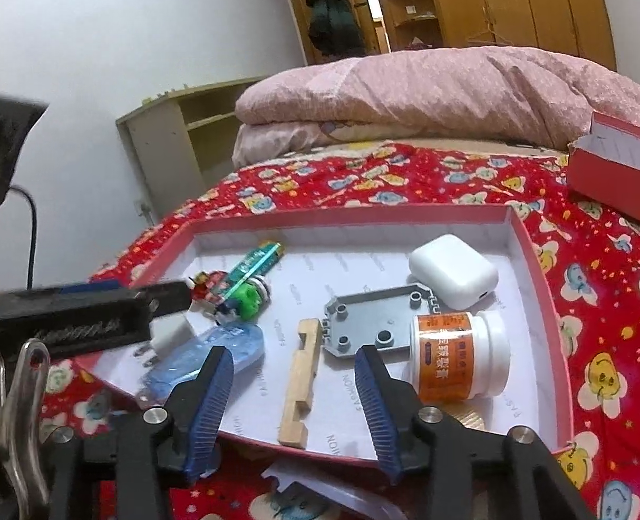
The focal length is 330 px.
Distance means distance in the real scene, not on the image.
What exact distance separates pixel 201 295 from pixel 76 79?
1.462 meters

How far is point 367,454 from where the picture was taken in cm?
13.0

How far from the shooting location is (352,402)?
0.153 metres

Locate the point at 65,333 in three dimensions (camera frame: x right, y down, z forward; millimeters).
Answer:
(-88, 25, 85)

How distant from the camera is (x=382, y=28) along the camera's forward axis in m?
2.570

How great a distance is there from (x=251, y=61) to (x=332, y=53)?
0.913m

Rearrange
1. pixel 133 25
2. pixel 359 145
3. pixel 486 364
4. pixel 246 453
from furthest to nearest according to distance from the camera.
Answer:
pixel 133 25 → pixel 359 145 → pixel 246 453 → pixel 486 364

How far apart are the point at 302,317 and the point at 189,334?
73mm

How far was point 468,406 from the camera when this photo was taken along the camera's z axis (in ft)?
0.410

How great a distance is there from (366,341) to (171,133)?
4.466 feet

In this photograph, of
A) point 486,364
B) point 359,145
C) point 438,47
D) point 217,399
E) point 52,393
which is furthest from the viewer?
point 438,47

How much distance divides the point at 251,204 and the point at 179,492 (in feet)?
1.177

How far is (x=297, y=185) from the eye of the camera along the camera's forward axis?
1.452 feet

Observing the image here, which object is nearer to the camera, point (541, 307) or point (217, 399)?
point (217, 399)

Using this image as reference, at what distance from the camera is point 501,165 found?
39.3cm

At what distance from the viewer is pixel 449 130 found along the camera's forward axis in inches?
23.80

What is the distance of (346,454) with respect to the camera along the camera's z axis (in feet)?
0.432

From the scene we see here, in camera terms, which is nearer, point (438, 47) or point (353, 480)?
point (353, 480)

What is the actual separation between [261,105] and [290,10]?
2942mm

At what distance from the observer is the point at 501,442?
68 millimetres

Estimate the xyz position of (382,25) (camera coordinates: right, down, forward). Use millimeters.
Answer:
(665, -2312, 2554)

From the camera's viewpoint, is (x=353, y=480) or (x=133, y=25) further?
(x=133, y=25)

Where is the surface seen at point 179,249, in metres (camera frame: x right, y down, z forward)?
(-0.129, -0.010, 0.279)
